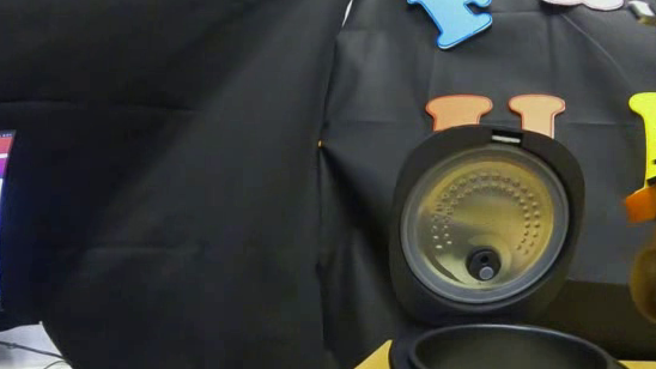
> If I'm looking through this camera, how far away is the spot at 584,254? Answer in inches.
Approximately 23.0 in
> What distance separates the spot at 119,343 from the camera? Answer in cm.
Approximately 67.3 cm
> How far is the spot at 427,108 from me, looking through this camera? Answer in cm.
Approximately 89.0 cm
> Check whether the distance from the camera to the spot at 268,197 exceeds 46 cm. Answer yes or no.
Yes
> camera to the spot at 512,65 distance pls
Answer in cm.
Approximately 79.7 cm
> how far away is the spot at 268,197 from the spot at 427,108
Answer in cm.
Approximately 44.6 cm
